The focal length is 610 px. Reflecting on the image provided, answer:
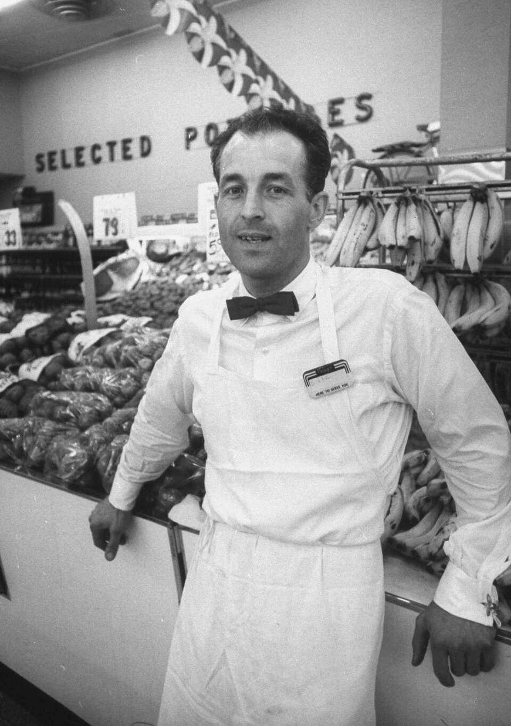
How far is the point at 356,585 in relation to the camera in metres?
1.29

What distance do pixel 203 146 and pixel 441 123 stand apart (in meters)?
6.58

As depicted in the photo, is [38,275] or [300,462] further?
[38,275]

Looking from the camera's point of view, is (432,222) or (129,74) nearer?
(432,222)

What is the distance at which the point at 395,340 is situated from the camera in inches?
50.1

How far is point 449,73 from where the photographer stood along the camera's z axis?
317 cm

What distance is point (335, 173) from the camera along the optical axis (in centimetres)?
604

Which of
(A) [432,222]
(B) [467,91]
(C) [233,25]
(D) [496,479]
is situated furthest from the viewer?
(C) [233,25]

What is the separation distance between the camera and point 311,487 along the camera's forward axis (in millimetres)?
1291

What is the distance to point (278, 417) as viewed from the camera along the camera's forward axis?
1322 millimetres

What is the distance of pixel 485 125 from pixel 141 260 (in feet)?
13.9

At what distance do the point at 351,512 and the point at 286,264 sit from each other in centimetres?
55

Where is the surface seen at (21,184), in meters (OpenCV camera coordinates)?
(-4.73, -3.62, 12.26)

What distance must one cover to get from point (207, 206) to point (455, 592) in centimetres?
252

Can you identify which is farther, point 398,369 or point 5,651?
point 5,651

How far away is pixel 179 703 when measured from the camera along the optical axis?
148cm

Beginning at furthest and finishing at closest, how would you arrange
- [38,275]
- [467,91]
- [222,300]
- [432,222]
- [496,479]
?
[38,275] > [467,91] > [432,222] > [222,300] > [496,479]

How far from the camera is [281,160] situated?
51.1 inches

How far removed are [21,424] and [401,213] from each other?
1749 millimetres

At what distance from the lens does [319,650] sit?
50.6 inches

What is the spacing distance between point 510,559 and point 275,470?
1.65ft

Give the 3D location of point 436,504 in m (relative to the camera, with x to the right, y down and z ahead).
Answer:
(0.50, 0.39, 1.69)

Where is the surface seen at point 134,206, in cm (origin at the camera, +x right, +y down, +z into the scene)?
(-76, -98, 379)
